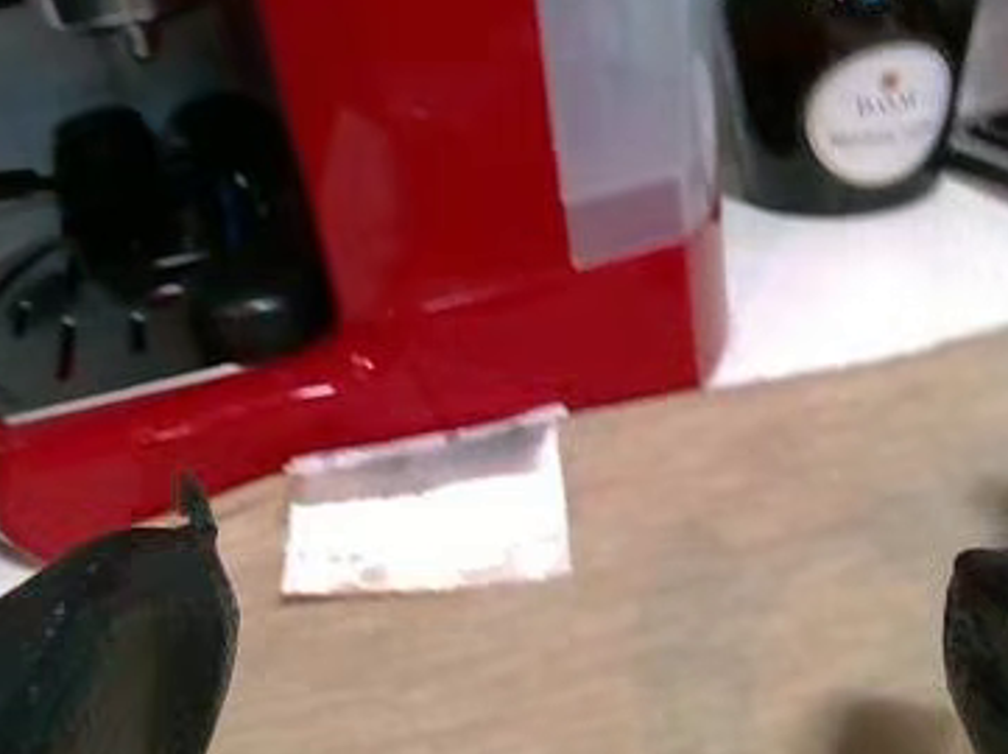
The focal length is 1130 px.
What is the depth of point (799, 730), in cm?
22.6
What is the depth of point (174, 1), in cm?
33.1
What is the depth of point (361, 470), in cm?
31.3
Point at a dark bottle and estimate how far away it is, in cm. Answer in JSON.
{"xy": [883, 4], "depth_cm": 41.3}
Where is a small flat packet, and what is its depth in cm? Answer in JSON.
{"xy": [428, 509], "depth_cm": 30.0}
